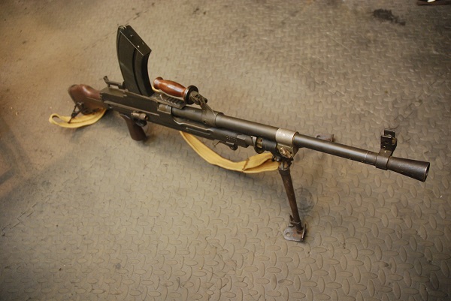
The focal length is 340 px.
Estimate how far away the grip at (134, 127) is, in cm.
108.4
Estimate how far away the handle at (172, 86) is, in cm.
84.5
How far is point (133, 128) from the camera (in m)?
1.067
